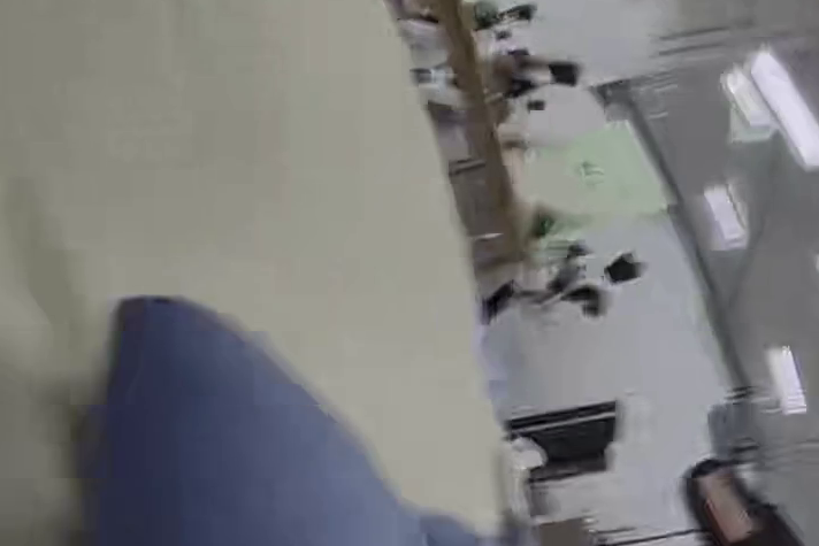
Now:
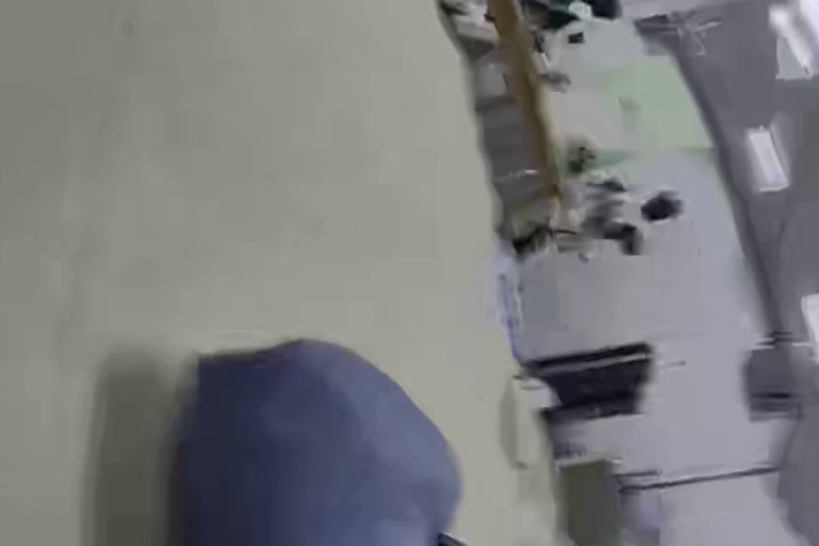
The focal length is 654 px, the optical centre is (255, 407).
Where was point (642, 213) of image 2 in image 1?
[605, 274]
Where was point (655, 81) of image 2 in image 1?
[614, 145]
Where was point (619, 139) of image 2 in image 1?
[580, 203]
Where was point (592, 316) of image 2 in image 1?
[559, 377]
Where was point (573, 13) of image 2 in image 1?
[534, 79]
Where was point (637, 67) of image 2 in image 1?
[597, 132]
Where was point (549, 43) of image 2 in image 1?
[511, 108]
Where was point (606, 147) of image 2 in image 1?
[568, 211]
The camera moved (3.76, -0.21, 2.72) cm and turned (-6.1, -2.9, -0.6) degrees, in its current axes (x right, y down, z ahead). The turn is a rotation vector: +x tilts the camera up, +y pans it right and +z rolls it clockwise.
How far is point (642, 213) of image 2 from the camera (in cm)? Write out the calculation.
In image 1: (605, 274)
Lens distortion: too large to triangulate
Depth by eye ≈ 369.8 cm
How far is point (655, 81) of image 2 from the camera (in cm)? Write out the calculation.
In image 1: (614, 145)
Lens distortion: too large to triangulate
Depth by eye ≈ 423.8 cm
